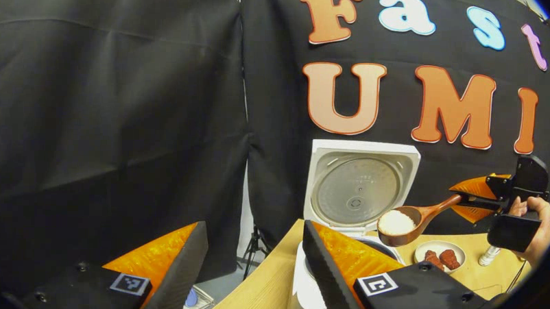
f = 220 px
Which is nearer to the camera, would you say: the spot at pixel [369, 251] or the spot at pixel [264, 159]?
A: the spot at pixel [369, 251] B: the spot at pixel [264, 159]
A
Find the distance between the spot at pixel [91, 227] and the spot at pixel [363, 82].
A: 188.2 cm B: 101.1 cm
B
Give me the range from the camera to the spot at pixel [369, 216].
A: 49.0 cm B: 88.5 cm C: 289.0 cm D: 160.0 cm
A
What's the 3D distance the spot at pixel [369, 251] to the spot at pixel [340, 17]?
A: 95.6 cm B: 44.4 cm
A
How far away from the viewer does the spot at pixel [91, 227] sit?
A: 9.4 cm B: 23.7 cm C: 14.9 cm D: 37.8 cm
D
Of the spot at pixel [148, 233] and the spot at pixel [340, 17], which is a longer way from the camera?
A: the spot at pixel [148, 233] B: the spot at pixel [340, 17]
B
What's the depth of the spot at pixel [363, 82] in this frame?
A: 334.6 cm B: 157.5 cm C: 34.9 cm D: 74.1 cm
D
how far the spot at pixel [264, 159] from the spot at pixel [369, 216]
A: 65.4 cm B: 37.8 cm C: 21.8 cm D: 113.1 cm
A
